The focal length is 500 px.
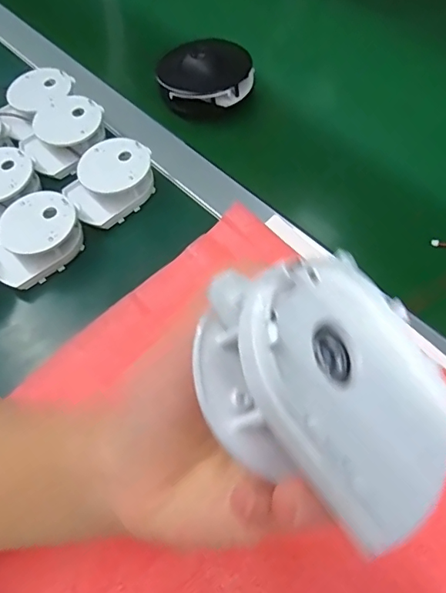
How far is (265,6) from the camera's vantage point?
3.050 feet

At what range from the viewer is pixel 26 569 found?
29.9 cm

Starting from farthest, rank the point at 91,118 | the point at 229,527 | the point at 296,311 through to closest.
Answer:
1. the point at 91,118
2. the point at 229,527
3. the point at 296,311

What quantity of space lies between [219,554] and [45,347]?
0.203 meters

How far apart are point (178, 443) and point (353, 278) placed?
8.2 centimetres

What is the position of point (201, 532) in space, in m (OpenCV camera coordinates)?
(-0.007, 0.081, 0.174)

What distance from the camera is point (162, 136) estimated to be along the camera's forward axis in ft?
1.807

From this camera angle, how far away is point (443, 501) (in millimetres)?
297

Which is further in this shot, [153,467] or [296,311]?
[153,467]

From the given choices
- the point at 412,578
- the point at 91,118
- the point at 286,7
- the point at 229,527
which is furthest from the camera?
the point at 286,7

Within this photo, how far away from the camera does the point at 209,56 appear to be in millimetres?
501

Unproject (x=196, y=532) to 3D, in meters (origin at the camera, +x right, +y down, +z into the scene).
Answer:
(-0.009, 0.081, 0.174)

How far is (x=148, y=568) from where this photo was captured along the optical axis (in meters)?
0.298

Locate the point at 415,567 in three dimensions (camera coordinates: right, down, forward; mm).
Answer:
(109, 154, 285)

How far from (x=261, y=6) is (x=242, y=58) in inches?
20.88

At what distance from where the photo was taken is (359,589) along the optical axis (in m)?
0.280

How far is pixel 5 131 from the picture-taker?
0.484m

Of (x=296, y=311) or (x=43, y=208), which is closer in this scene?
(x=296, y=311)

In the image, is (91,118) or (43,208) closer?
(43,208)

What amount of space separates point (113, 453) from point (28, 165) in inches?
13.91

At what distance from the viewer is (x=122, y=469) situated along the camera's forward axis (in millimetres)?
179

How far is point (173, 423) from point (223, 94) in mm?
391

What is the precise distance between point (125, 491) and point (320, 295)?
9.8 cm
